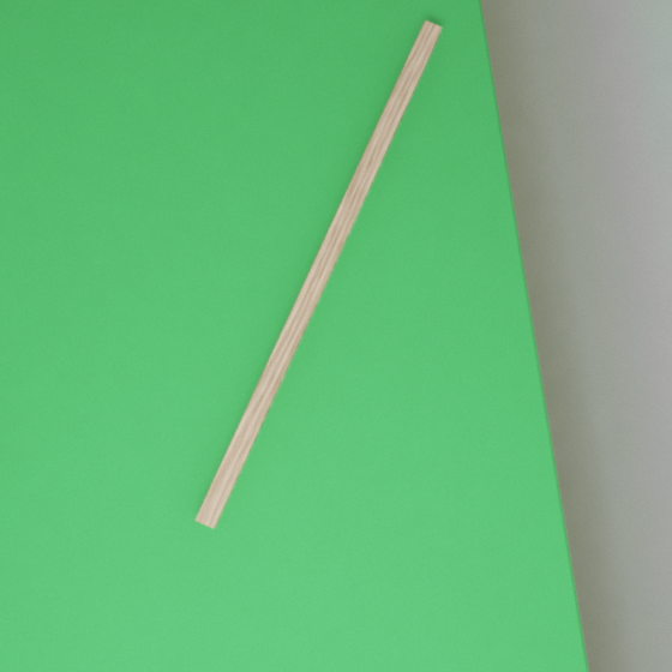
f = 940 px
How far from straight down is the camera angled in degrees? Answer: approximately 9°
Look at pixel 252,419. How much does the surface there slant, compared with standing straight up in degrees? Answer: approximately 90°
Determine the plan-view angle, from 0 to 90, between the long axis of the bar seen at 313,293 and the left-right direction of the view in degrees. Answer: approximately 66°
